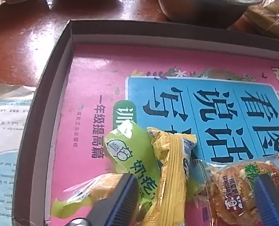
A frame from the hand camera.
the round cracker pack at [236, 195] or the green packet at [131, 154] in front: The round cracker pack.
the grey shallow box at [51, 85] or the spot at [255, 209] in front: The spot at [255, 209].
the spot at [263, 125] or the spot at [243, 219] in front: The spot at [243, 219].
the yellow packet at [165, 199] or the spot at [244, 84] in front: The yellow packet at [165, 199].
